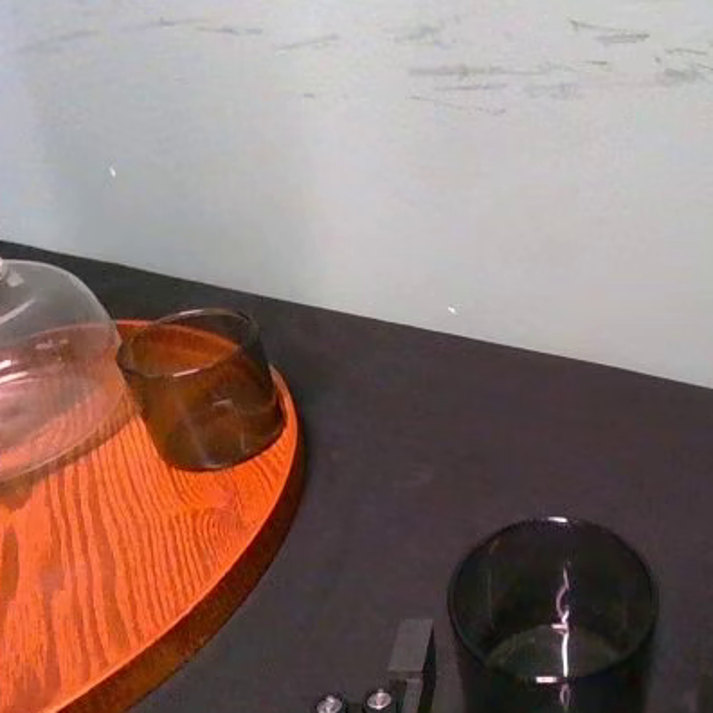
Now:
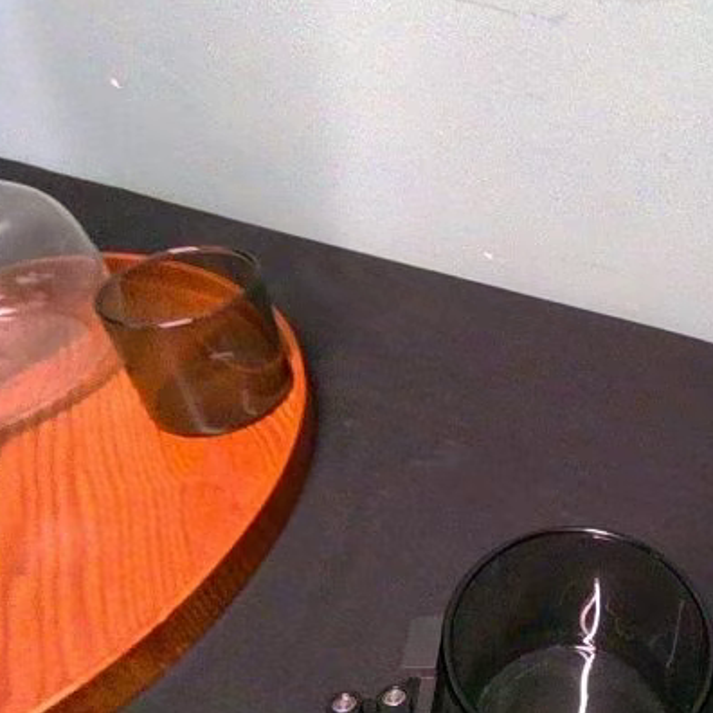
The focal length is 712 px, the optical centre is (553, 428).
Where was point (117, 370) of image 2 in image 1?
[129, 418]
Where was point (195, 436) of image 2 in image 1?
[201, 471]
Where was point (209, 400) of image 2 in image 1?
[213, 440]
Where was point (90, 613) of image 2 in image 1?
[121, 617]
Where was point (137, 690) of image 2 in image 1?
[166, 675]
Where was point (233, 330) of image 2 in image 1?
[231, 380]
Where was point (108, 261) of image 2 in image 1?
[119, 327]
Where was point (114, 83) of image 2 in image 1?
[112, 172]
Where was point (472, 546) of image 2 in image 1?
[444, 547]
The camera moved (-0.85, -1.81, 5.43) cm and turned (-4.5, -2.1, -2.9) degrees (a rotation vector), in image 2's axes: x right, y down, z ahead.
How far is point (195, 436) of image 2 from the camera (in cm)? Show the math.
In image 1: (201, 471)
Lens distortion: small
Without the rotation = (201, 471) rotated by (4.5, 2.1, 2.9) degrees = (233, 398)
Parallax in x = 233 - 195 = 38 px
Pixels from centre = 233 - 553 = -320 px
Depth = (focal length * move right - pixels from centre * move ahead) / parallax = (712 * (-0.85) - (-320) * 5.43) / 38 = (-605.2 - (-1737.6)) / 38 = 1132.4 / 38 = 29.8 cm
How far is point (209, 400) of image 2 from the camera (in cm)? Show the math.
In image 1: (213, 440)
Lens distortion: small
Without the rotation = (213, 440) rotated by (4.5, 2.1, 2.9) degrees = (245, 368)
Parallax in x = 245 - 209 = 36 px
Pixels from centre = 245 - 553 = -308 px
Depth = (focal length * move right - pixels from centre * move ahead) / parallax = (712 * (-0.85) - (-308) * 5.43) / 36 = (-605.2 - (-1672.44)) / 36 = 1067.24 / 36 = 29.6 cm
